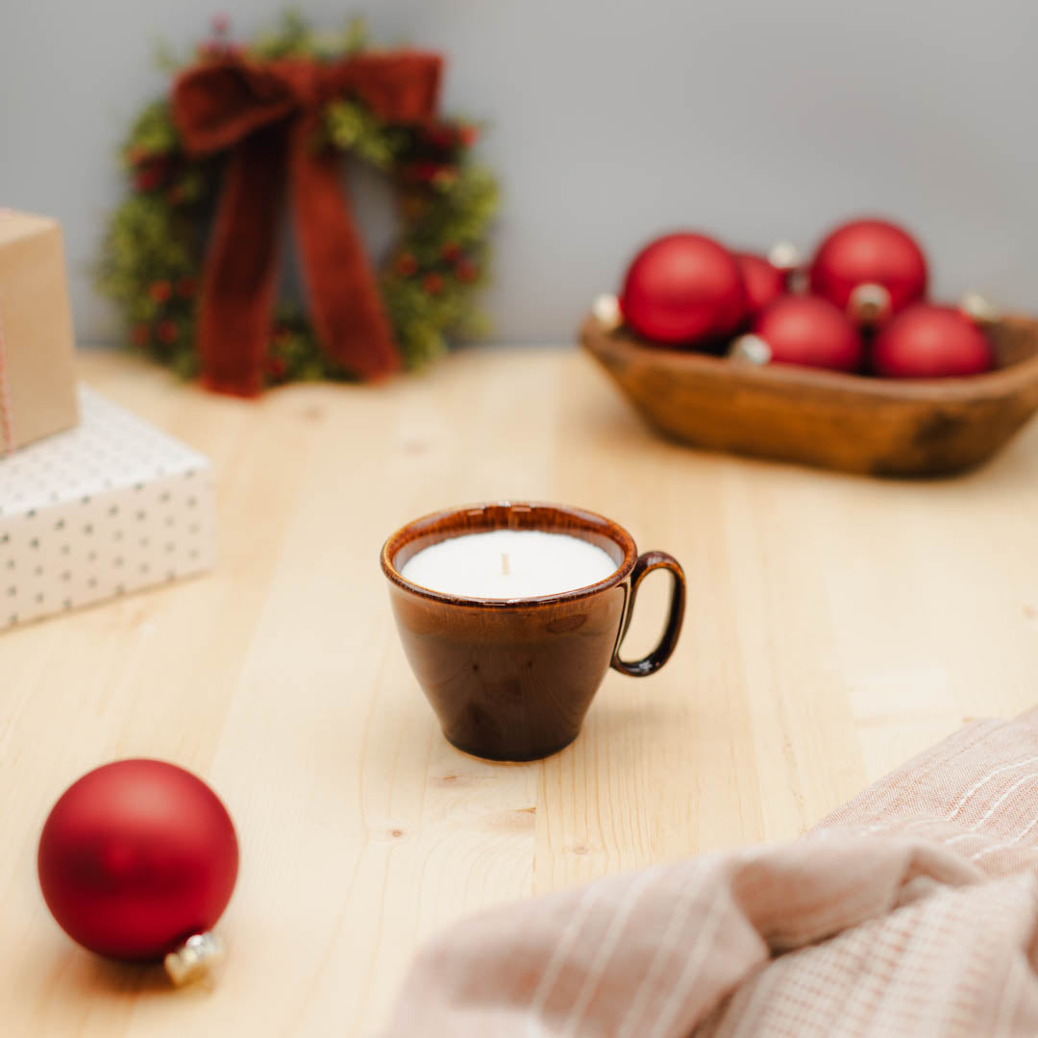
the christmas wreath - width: 0.217 metres
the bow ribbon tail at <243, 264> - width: 0.039 metres
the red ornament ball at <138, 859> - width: 0.066 metres
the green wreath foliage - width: 0.213 metres
